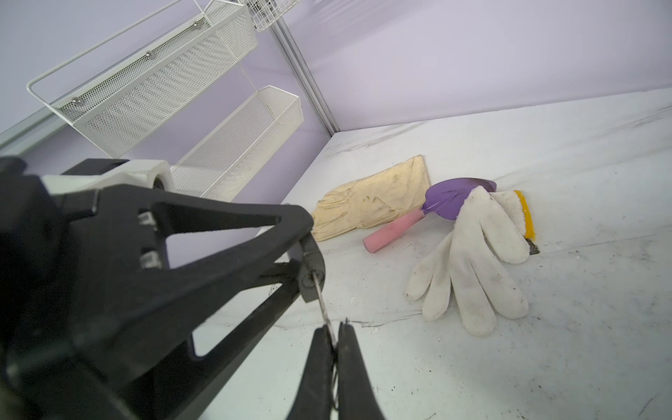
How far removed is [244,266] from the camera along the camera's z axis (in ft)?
0.261

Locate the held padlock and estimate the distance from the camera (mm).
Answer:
[314, 270], 108 mm

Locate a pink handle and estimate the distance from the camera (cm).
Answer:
(395,231), 35.9 cm

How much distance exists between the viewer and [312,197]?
58.2cm

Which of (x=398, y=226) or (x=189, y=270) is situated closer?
(x=189, y=270)

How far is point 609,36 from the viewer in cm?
32.6

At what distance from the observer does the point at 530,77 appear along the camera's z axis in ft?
1.336

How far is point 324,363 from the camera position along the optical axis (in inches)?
2.84

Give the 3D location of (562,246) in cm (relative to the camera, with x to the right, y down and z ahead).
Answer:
(25.5, 4.5, 26.0)

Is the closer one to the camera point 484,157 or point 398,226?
point 398,226

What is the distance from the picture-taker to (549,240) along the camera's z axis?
0.271 m

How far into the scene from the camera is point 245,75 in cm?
56.5

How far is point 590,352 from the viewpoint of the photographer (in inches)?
7.95

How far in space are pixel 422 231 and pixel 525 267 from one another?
128 mm

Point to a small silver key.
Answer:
[323,309]

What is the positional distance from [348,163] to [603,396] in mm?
512

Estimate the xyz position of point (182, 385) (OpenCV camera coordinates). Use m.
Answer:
(-0.053, 0.061, 0.085)

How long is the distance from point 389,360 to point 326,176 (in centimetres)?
42.2

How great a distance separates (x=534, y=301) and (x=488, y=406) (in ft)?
0.351

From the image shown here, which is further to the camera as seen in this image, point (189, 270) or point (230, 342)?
point (230, 342)

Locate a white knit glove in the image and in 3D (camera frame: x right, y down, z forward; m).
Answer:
[469,261], at (0.166, 0.066, 0.285)
